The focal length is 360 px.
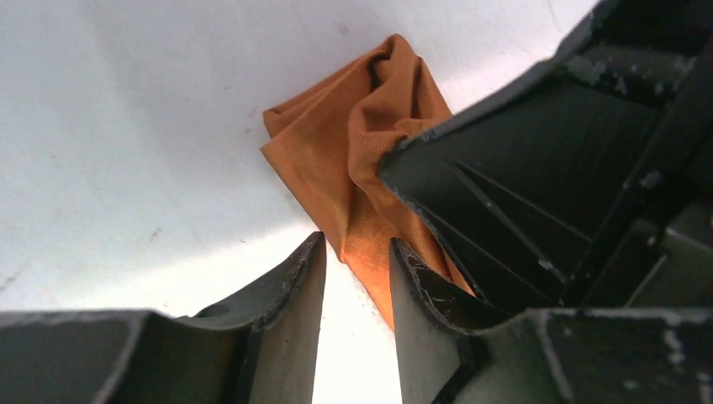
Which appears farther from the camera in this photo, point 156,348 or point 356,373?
point 356,373

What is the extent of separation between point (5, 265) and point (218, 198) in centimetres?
8.8

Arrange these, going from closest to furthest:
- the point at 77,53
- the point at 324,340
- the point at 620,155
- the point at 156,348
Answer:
the point at 156,348
the point at 620,155
the point at 77,53
the point at 324,340

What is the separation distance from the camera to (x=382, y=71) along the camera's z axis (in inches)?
6.23

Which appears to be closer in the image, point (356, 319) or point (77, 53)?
point (77, 53)

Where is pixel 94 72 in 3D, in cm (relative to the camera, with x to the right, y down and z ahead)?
(-10.6, -5.2, 14.4)

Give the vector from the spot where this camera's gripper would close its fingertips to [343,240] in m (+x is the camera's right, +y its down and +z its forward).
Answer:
(-0.006, 0.000, 0.023)

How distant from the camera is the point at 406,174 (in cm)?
12.2

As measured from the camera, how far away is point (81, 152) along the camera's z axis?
0.485 feet

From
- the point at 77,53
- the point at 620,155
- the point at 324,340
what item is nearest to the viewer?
the point at 620,155

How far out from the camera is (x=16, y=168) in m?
0.143

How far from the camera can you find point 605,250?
6.2cm

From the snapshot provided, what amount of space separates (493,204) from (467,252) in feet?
0.058

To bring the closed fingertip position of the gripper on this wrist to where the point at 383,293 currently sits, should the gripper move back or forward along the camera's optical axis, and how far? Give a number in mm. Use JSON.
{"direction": "forward", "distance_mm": 36}

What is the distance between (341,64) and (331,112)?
2.9 cm

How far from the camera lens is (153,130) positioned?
0.153 m

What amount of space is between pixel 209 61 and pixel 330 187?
74 millimetres

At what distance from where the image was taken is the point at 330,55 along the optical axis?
166mm

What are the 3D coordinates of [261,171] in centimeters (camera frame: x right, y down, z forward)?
(-4.5, -1.5, 16.8)

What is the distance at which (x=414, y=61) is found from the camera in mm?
160

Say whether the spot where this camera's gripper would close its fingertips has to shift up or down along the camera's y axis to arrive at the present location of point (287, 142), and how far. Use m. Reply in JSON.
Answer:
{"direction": "up", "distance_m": 0.043}

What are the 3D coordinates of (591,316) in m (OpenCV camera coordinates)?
(0.022, 0.011, 0.034)

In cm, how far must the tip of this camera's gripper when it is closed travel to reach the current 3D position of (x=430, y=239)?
4.2

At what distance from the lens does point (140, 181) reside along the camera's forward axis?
15.5 cm

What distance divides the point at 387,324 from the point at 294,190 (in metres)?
0.095

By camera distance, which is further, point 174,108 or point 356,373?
point 356,373

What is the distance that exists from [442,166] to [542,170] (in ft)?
0.101
